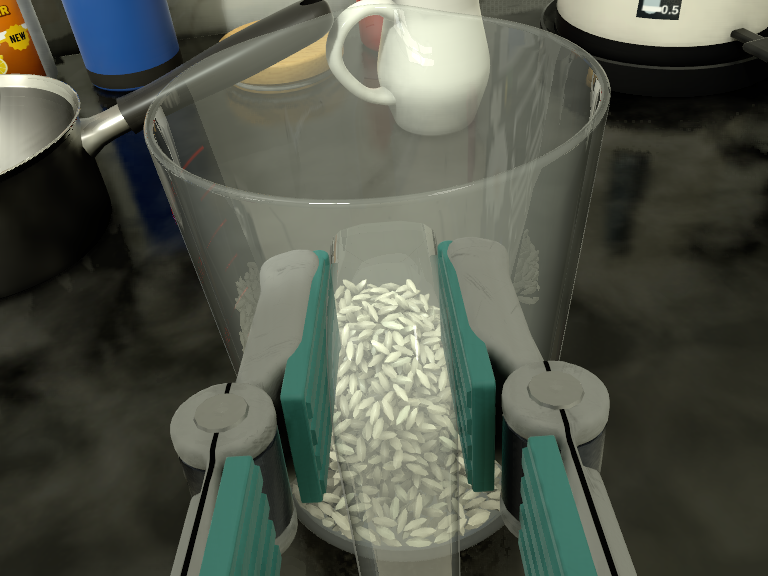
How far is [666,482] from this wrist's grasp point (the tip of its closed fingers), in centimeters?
18.5

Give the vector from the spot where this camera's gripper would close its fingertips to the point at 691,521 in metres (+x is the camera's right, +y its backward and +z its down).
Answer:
(0.111, -0.124, 0.076)

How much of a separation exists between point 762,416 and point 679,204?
15.1cm

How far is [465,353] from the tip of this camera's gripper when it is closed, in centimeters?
2.7

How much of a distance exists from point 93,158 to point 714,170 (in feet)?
1.208

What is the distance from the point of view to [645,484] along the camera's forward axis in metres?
0.273

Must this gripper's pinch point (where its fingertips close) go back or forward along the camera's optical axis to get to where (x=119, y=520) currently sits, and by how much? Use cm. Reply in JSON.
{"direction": "forward", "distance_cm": 14.1}

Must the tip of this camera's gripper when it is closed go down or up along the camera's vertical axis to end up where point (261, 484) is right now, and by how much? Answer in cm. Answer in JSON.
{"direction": "down", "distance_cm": 1.7}

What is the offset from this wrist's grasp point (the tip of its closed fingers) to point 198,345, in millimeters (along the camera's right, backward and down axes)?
(-91, -211, 18)

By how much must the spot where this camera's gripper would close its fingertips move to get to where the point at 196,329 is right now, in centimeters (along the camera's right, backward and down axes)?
(-9.4, -22.0, 1.1)

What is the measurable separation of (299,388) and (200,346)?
252mm

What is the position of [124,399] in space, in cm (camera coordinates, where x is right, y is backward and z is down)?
(-11.8, -32.4, 5.1)

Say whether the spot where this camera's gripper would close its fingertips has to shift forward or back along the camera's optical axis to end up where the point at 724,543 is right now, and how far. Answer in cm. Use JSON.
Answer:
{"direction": "forward", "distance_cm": 11.7}

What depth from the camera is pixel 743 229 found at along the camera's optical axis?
384mm

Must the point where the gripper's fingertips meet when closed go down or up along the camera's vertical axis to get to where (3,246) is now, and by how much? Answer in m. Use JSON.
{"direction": "up", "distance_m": 0.031}

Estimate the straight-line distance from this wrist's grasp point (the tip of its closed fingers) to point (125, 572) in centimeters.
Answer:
18.3

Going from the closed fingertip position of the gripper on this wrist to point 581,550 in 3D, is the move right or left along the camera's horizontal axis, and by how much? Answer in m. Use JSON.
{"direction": "right", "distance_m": 0.021}

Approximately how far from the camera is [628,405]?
301 millimetres

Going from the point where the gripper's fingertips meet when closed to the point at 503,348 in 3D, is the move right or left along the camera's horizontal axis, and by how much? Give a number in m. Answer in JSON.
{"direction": "right", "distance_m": 0.018}

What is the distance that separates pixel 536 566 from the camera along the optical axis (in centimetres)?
9.4
